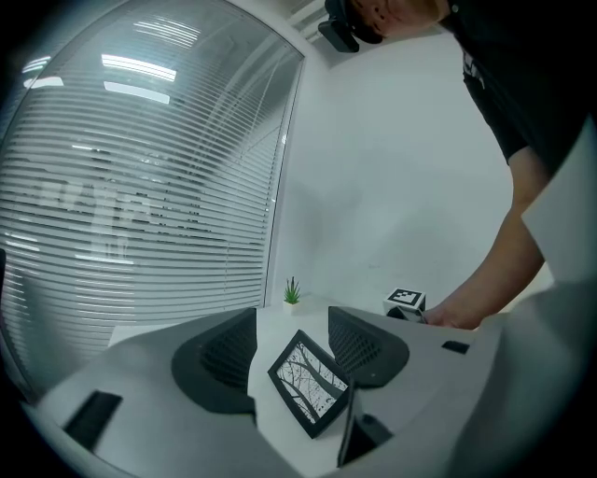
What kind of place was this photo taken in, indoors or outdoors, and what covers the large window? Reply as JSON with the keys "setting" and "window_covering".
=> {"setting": "indoors", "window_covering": "blinds"}
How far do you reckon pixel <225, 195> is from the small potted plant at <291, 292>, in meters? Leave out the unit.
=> 0.424
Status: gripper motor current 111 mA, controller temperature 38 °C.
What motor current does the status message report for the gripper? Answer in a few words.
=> 111 mA
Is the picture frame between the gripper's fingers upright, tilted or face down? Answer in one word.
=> Tilted
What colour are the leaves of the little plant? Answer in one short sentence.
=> The plant's leaves are green.
